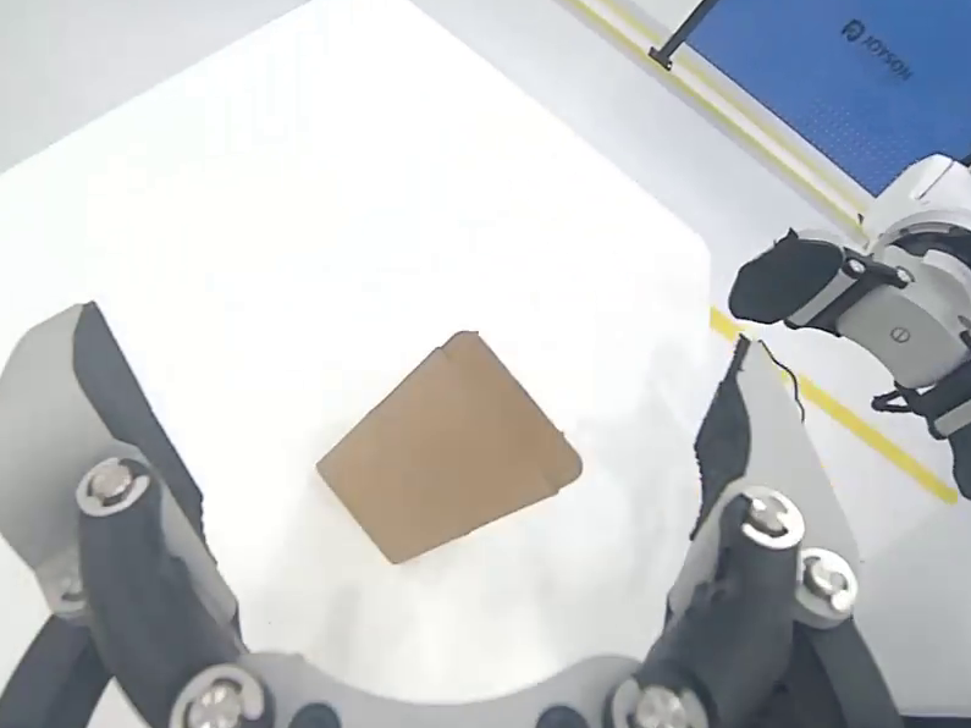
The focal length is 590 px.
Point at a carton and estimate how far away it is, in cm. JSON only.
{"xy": [446, 448], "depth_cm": 28.1}
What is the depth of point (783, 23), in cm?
263.6
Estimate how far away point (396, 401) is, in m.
0.289
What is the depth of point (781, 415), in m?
0.101
